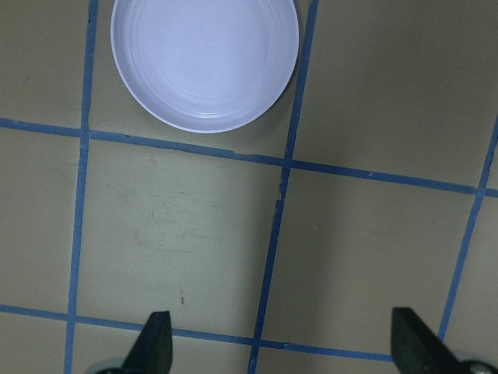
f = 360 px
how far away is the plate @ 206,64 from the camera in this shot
approx. 0.412 meters
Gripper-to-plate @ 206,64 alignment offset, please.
left 0.065 meters, then up 0.169 meters
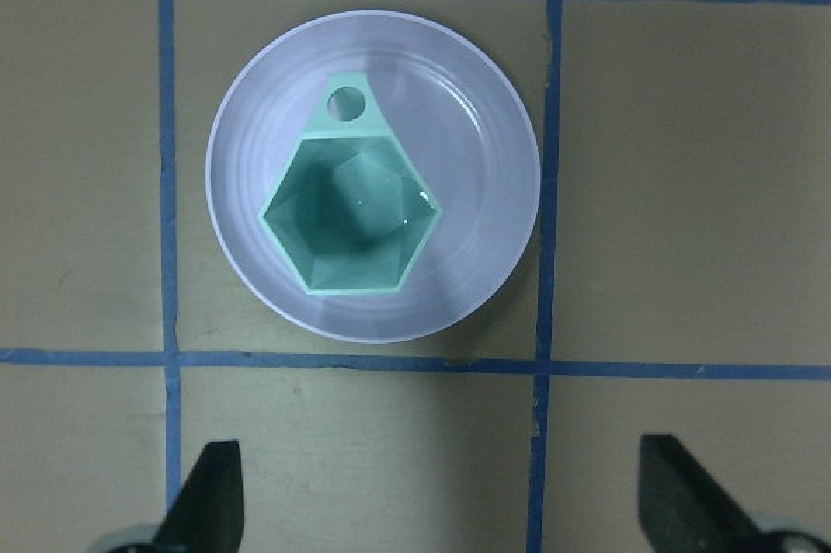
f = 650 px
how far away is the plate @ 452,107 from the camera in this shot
approx. 0.407 meters
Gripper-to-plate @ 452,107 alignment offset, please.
right 0.027 meters, then up 0.098 meters
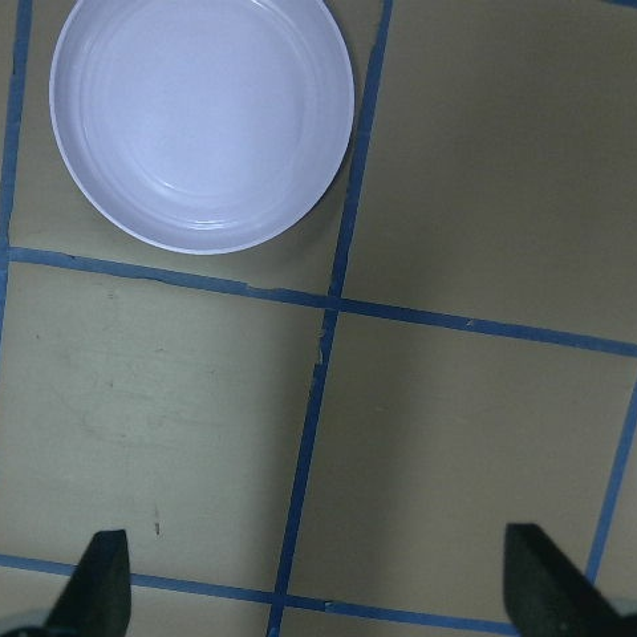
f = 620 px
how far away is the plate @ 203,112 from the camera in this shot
approx. 0.430 meters
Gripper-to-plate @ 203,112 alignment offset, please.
left 0.057 meters, then up 0.172 meters
